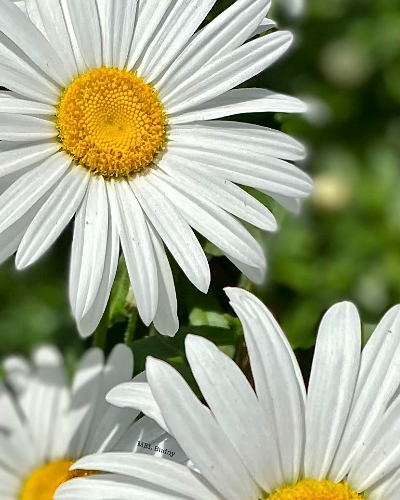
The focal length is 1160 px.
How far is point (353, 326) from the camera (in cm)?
19.4
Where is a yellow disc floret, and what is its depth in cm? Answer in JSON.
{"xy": [111, 121], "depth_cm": 21.7}
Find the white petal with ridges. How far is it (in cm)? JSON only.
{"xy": [331, 386], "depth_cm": 19.3}
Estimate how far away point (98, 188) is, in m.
0.21
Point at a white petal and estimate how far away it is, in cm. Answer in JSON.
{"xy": [274, 380], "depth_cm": 18.9}
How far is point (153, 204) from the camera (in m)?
0.21
